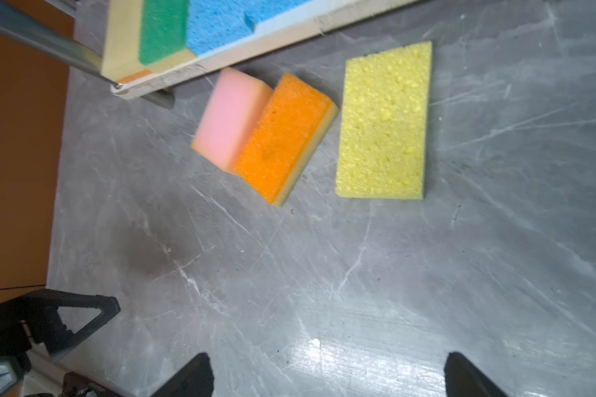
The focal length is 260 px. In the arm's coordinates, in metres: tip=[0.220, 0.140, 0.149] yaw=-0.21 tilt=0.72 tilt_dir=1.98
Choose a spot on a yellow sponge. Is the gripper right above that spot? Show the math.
Yellow sponge: pixel (380, 171)
Going straight down, the gripper lands at: (399, 298)
Error right in the picture ≈ -0.010 m
Error up in the picture ≈ 0.102 m
Picture right, in the arm's axes = (cos(yaw), sin(yaw)) = (cos(-0.21), sin(-0.21)) = (0.978, -0.208)
Picture up, in the arm's axes = (-sin(yaw), cos(yaw)) = (0.208, 0.978)
Move = error right × picture right + error up × picture up = -0.010 × (0.978, -0.208) + 0.102 × (0.208, 0.978) = (0.011, 0.102) m
Goal = tip + move = (0.220, 0.140) + (0.011, 0.102) = (0.231, 0.242) m
Distance to move = √(0.011² + 0.102²) = 0.103 m
Lined up (within 0.02 m)? 0.103 ≥ 0.02, so no
